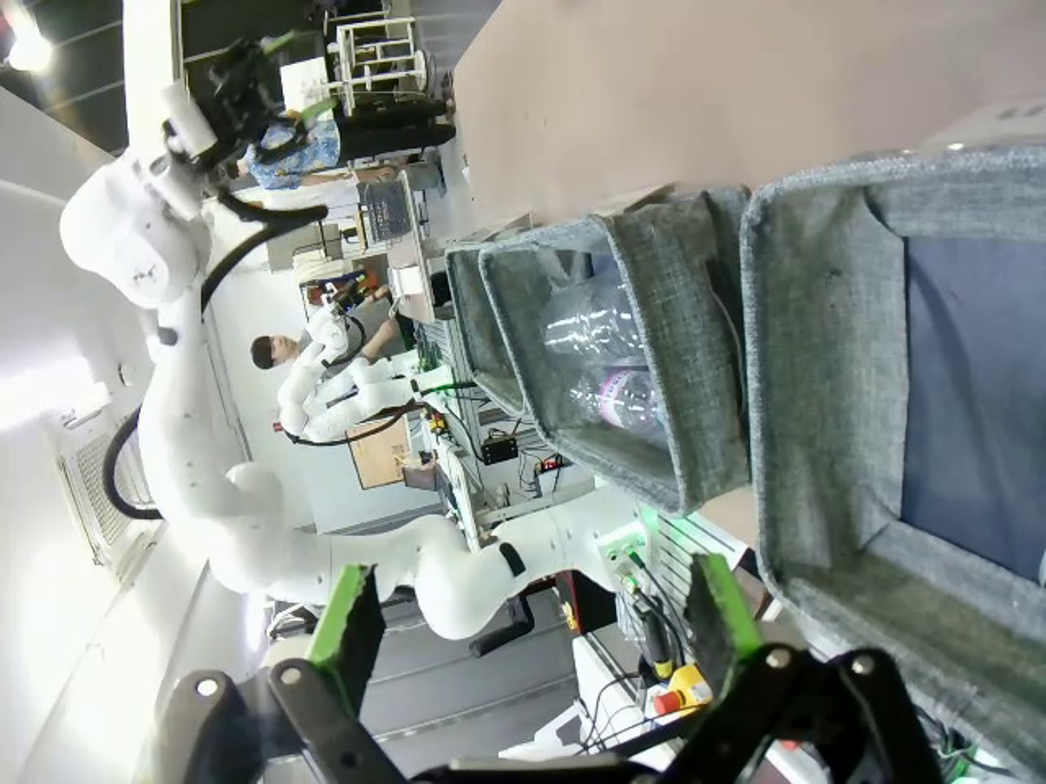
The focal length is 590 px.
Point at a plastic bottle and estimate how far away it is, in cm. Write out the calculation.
Position in the image: (590, 322)
Edges: (594, 276), (594, 363)
Size in the image = 363 - 276 = 87 px
True size ≈ 8.3 cm
Distance from the camera = focal length * true size / size in the image = 590 * 8.3 / 87 = 56.3 cm
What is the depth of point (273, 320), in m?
5.33
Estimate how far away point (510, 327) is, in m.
0.62
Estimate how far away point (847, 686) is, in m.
0.09
